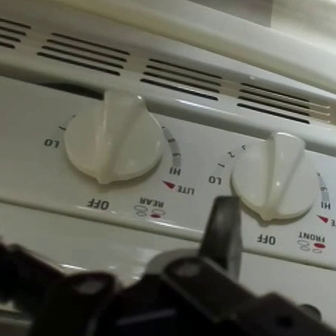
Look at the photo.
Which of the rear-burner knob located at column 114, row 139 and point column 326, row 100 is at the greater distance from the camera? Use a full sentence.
Of the rear-burner knob located at column 114, row 139 and point column 326, row 100, the camera is farther from point column 326, row 100.
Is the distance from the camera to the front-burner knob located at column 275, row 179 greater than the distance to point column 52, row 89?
Nope.
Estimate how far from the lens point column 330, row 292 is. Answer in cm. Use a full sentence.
Point column 330, row 292 appears at a camera distance of 26.3 centimetres.
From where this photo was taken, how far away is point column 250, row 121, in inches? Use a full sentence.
Relative to the camera, point column 250, row 121 sits at a depth of 12.9 inches.
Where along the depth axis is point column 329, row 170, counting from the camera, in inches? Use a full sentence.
The estimated depth of point column 329, row 170 from the camera is 12.3 inches.
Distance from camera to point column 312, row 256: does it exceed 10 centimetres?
Yep.
